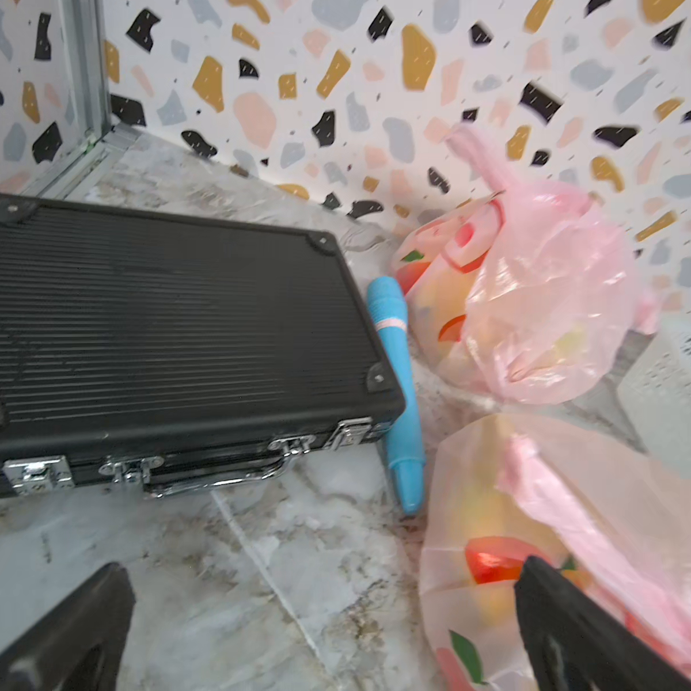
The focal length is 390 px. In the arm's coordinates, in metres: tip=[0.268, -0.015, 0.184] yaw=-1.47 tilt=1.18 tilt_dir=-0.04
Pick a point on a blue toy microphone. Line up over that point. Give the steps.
Blue toy microphone: pixel (405, 447)
Where the gripper would land: (222, 648)
Error right in the image ≈ 0.124 m
Error up in the image ≈ 0.128 m
Image right, in the arm's axes = (cos(yaw), sin(yaw)) = (cos(-1.47), sin(-1.47)) = (0.101, -0.995)
Image up, in the arm's axes = (-sin(yaw), cos(yaw)) = (0.995, 0.101)
Move = error right * image right + error up * image up = 0.124 * (0.101, -0.995) + 0.128 * (0.995, 0.101) = (0.140, -0.110) m
New position = tip + move = (0.268, -0.015) + (0.140, -0.110) = (0.408, -0.125) m
Distance to move = sqrt(0.140^2 + (-0.110)^2) = 0.178 m
Already lined up (within 0.02 m)? 0.178 >= 0.02, so no
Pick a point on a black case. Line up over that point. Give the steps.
Black case: pixel (159, 351)
Where the gripper would land: (222, 648)
Error right in the image ≈ -0.073 m
Error up in the image ≈ 0.143 m
Image right, in the arm's axes = (cos(yaw), sin(yaw)) = (cos(-1.47), sin(-1.47)) = (0.101, -0.995)
Image up, in the arm's axes = (-sin(yaw), cos(yaw)) = (0.995, 0.101)
Move = error right * image right + error up * image up = -0.073 * (0.101, -0.995) + 0.143 * (0.995, 0.101) = (0.135, 0.087) m
New position = tip + move = (0.268, -0.015) + (0.135, 0.087) = (0.403, 0.072) m
Distance to move = sqrt(0.135^2 + 0.087^2) = 0.161 m
Already lined up (within 0.02 m)? 0.161 >= 0.02, so no
